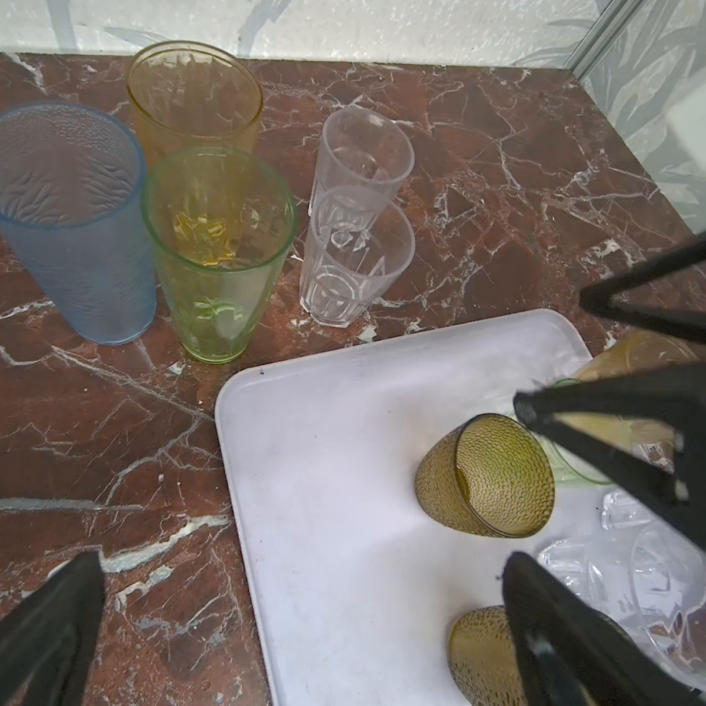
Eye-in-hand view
The forward distance from the fingertips along the approach axis to the tray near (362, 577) is 12.4 centimeters.
For the fingertips to be even with the tall blue-grey tumbler, the arm must advance 19.8 centimeters.
Depth aside, aligning with the tray needs a move of 4.1 centimeters to the right and 17.7 centimeters down.
To line the gripper up with the tall blue-grey tumbler, it should move 15.2 centimeters to the left and 7.5 centimeters up.
